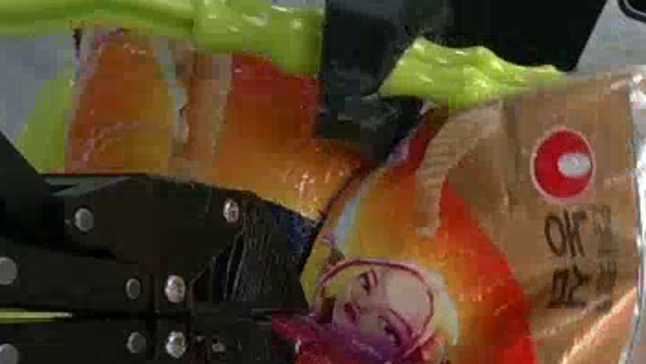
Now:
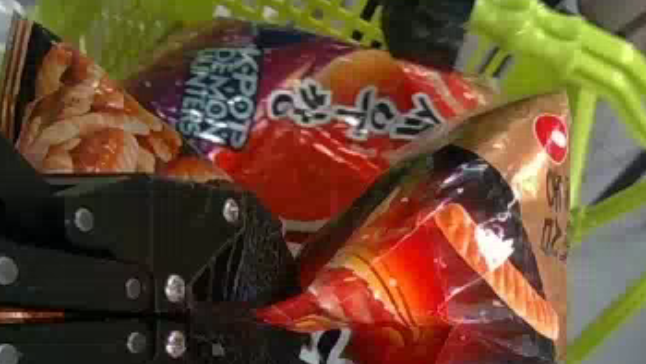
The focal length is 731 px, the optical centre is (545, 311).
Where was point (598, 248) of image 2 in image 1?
out of view
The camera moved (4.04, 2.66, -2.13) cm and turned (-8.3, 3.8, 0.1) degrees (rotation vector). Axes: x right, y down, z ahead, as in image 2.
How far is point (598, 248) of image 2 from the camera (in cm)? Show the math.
Same point in image 1: out of view, so can't triangulate
Estimated depth ≈ 190.6 cm
